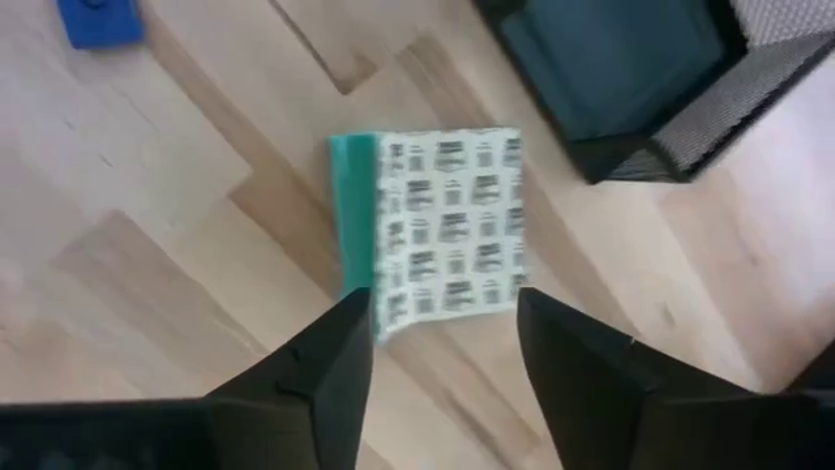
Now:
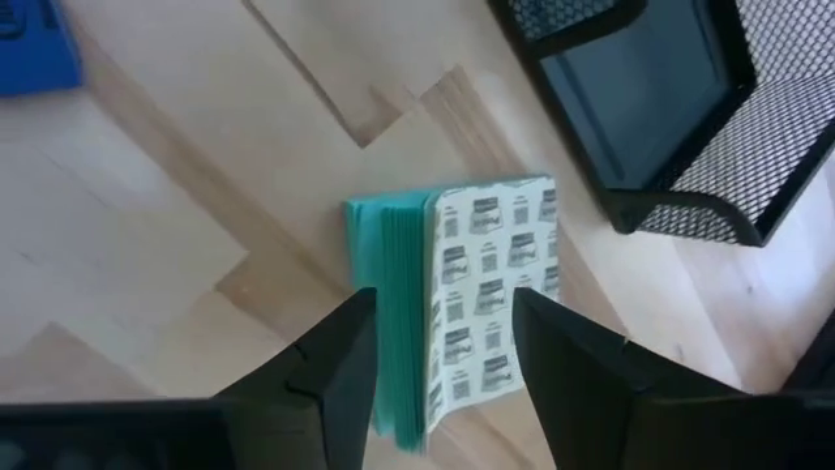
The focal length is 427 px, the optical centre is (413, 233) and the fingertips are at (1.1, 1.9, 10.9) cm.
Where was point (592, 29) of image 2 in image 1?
out of view
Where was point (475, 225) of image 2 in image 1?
[440, 163]
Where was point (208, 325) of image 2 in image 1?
[220, 224]
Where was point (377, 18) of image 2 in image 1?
out of view
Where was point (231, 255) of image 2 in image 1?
[239, 170]
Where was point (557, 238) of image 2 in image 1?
[522, 183]
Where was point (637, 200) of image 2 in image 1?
[610, 155]
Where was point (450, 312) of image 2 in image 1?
[415, 235]
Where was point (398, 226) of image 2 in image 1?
[370, 158]
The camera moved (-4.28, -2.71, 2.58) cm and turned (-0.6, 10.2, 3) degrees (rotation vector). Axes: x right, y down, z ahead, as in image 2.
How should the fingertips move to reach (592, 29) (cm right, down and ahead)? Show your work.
Match in image 1: out of view, so can't triangulate
Depth by eye ≈ 13.4 cm
Right of the camera = (x - centre x) · depth / focal length = (592 - 413) · 13.4 / 427 = 5.6 cm
Down from the camera = (y - centre y) · depth / focal length = (29 - 233) · 13.4 / 427 = -6.4 cm
From the fingertips = (right, down, depth) - fingertips = (5.6, -6.4, 13.4) - (1.1, 1.9, 10.9) = (4.5, -8.3, 2.5) cm
Between the fingers? no
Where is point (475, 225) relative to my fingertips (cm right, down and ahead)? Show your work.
Match in image 1: (440, 163)
Lens distortion: small
Without the rotation = (440, 163) rotated by (0.6, -10.2, -3) degrees = (360, 159)
Parallax in x = 360 - 475 = -115 px
Pixels from centre = 360 - 413 = -53 px
Depth = (focal length · move right - pixels from centre · move ahead) / parallax = (427 · (-4.28) - (-53) · 2.58) / (-115) = (-1827.56 - (-136.74)) / (-115) = -1690.82 / (-115) = 14.7 cm
Right of the camera = (x - centre x) · depth / focal length = (475 - 413) · 14.7 / 427 = 2.1 cm
Down from the camera = (y - centre y) · depth / focal length = (225 - 233) · 14.7 / 427 = -0.3 cm
From the fingertips = (right, down, depth) - fingertips = (2.1, -0.3, 14.7) - (1.1, 1.9, 10.9) = (1.0, -2.2, 3.8) cm
Between the fingers? no
